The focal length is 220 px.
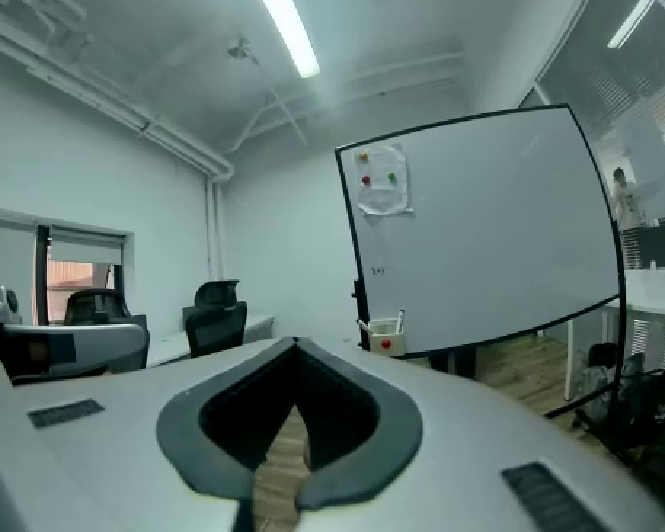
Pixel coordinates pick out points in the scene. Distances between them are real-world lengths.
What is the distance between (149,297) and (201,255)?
92.6cm

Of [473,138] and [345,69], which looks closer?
[473,138]

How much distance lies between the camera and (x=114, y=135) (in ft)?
4.287

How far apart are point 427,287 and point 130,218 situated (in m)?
2.488

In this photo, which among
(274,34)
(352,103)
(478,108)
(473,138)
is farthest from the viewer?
(352,103)

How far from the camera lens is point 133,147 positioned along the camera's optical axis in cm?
154.3

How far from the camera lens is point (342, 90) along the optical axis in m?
2.374

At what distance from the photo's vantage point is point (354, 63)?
2.059 metres

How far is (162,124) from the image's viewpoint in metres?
1.493

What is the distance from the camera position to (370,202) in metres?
0.855

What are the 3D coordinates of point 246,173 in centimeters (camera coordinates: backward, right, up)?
(-290.5, -125.8, 136.7)

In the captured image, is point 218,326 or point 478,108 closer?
point 218,326

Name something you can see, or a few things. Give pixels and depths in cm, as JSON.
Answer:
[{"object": "whiteboard marker", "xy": [400, 323], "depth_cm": 77.5}]

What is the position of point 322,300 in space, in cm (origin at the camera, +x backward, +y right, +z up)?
(-276.2, -12.3, -42.9)

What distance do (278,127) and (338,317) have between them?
9.362 ft

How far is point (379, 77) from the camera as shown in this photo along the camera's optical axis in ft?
7.424

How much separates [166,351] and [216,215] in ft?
6.787

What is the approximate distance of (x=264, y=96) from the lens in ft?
7.551
